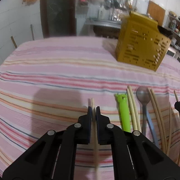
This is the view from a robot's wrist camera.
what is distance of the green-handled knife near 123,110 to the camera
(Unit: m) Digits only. 0.135
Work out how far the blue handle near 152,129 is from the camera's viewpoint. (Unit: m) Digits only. 0.114
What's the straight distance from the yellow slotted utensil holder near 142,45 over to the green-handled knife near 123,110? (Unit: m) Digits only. 0.184
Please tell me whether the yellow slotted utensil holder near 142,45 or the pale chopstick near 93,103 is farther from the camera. yellow slotted utensil holder
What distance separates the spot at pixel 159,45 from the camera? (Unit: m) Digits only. 0.159
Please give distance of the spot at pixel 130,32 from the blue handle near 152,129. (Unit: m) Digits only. 0.224
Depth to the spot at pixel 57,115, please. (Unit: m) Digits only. 0.131
